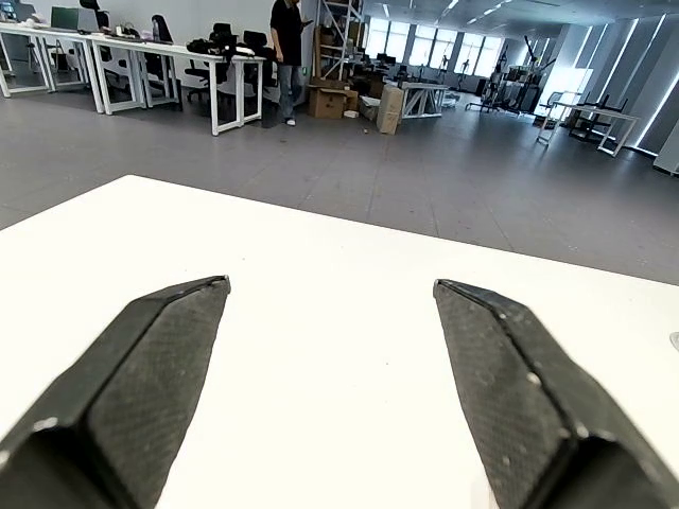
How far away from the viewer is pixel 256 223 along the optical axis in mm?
397

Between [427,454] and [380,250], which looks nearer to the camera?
[427,454]

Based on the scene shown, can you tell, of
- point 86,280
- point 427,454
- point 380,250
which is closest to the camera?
point 427,454

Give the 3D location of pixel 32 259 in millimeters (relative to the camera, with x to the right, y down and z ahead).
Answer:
(-279, -12, 289)

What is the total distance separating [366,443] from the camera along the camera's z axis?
7.54 inches

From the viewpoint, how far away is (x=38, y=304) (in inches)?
9.72

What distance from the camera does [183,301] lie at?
0.247ft

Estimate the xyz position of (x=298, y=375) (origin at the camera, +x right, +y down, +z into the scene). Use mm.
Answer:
(-30, 73, 224)

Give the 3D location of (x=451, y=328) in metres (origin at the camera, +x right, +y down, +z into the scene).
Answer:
(0.031, 0.016, 0.091)

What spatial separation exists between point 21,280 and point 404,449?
0.33m

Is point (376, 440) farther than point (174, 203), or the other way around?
point (174, 203)

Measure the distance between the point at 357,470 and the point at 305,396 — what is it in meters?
0.06

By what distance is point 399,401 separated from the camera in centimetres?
21.9

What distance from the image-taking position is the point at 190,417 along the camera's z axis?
7.6cm

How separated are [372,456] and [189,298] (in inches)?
6.19

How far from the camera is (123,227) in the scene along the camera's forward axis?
0.35 meters

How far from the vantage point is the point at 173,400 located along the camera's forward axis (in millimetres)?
69

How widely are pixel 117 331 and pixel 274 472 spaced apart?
0.14 meters

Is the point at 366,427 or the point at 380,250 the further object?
the point at 380,250

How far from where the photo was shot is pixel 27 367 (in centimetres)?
20.3

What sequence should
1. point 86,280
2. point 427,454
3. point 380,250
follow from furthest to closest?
point 380,250
point 86,280
point 427,454

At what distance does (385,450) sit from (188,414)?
5.87 inches

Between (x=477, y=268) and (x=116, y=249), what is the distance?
15.29 inches
